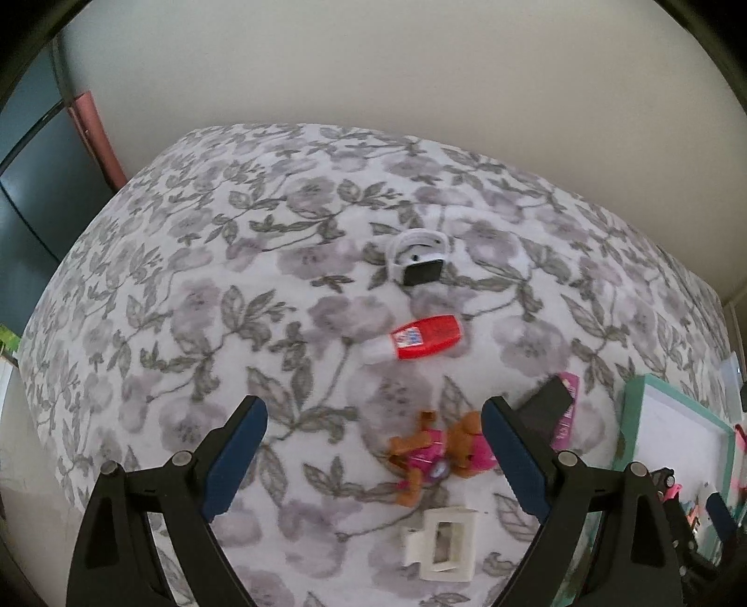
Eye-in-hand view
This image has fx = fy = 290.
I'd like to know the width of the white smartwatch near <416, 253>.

5.2 centimetres

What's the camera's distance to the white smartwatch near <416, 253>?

23.2 centimetres

